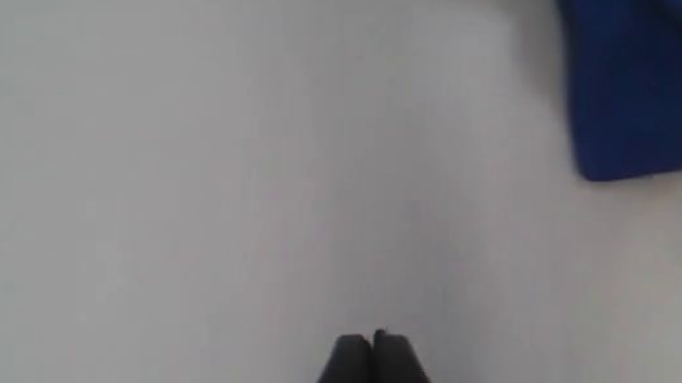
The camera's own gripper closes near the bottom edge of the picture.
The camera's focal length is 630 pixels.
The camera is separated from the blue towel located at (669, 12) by 30.6 cm.
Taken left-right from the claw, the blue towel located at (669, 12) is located 14.5 cm to the right.
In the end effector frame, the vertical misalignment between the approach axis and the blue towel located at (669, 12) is 5.4 cm up.
